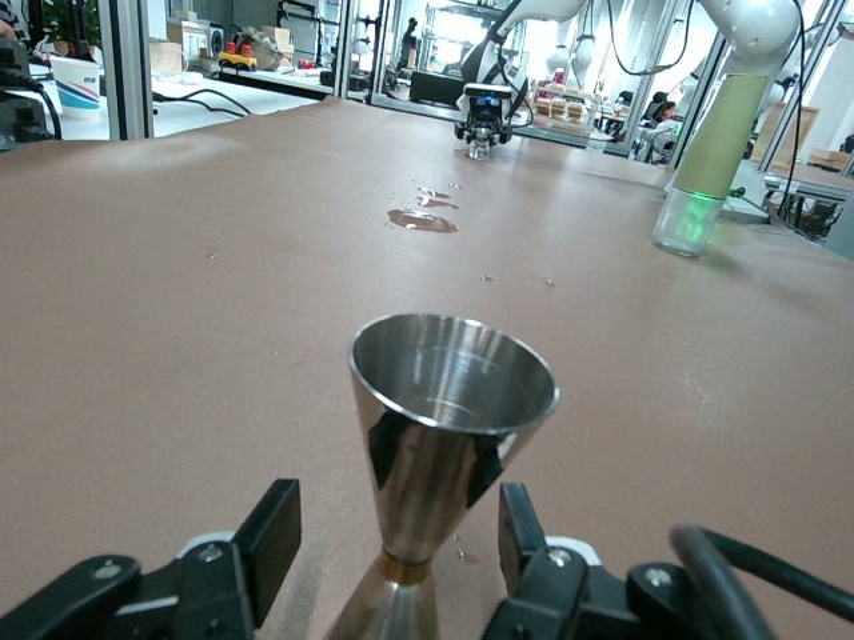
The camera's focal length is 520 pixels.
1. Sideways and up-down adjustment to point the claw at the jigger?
Right 2 centimeters, up 5 centimeters.
